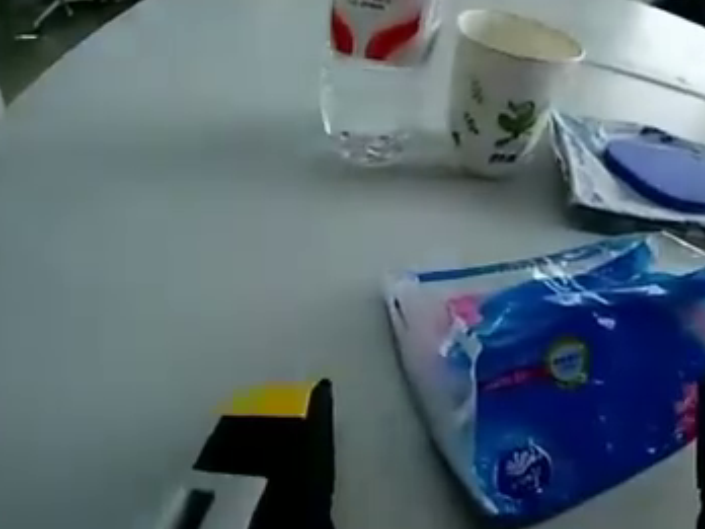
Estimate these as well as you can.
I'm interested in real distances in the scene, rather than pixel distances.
**Straight-line distance, the point at (x=580, y=122) to the point at (x=661, y=88)?**
about 0.215 meters

**What's the range from the camera to the point at (x=622, y=527)?**
about 0.110 meters

**How far does the point at (x=622, y=527) sit from the point at (x=661, y=23)?**
about 0.934 meters

**distance from camera to the point at (x=580, y=122)?**
about 0.264 meters

**Distance of the point at (x=661, y=88) from the lens?**
about 0.353 meters

**does the point at (x=167, y=274) sit closer to the lens than the point at (x=661, y=23) does
Return a boolean.**
true

**What's the depth to the point at (x=430, y=167)?**
about 0.233 meters

**Checking: how far is the point at (x=426, y=207) from the point at (x=430, y=167)?**
about 0.034 meters

